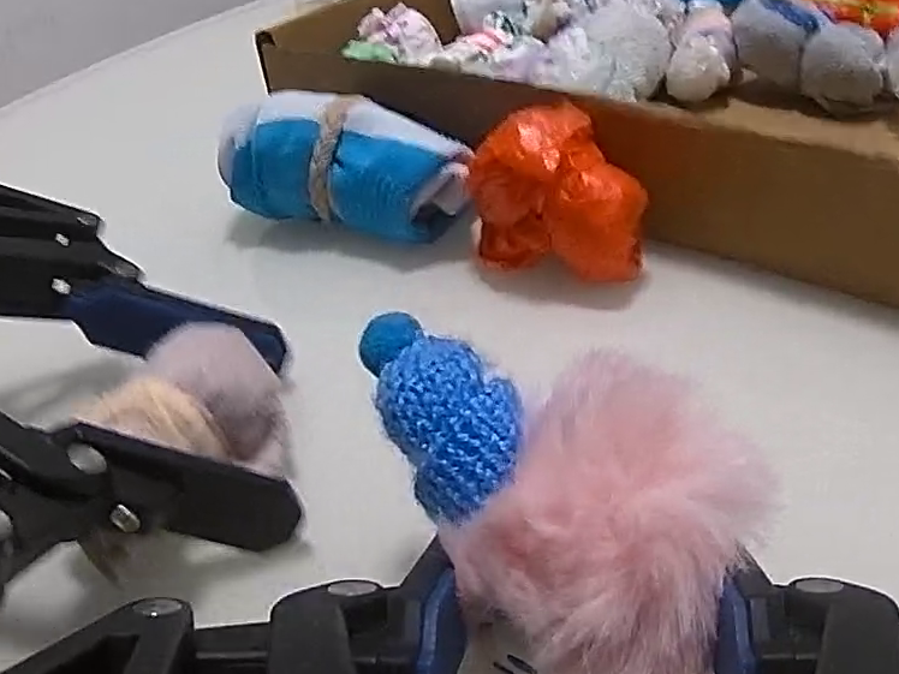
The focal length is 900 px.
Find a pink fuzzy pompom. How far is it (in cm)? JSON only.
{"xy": [633, 530], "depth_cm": 11.4}
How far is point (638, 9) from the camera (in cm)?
33.5
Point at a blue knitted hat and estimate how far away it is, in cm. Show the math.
Position in the image: (453, 422)
Edge pixels: (385, 437), (507, 377)
Size in pixels = sqrt((507 - 385)^2 + (437 - 377)^2) = 136 px
Physical size: about 2.1 cm
Distance from the camera = focal length * physical size / size in pixels = 900 * 2.1 / 136 = 13.9 cm
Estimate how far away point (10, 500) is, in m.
0.13
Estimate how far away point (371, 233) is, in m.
0.29
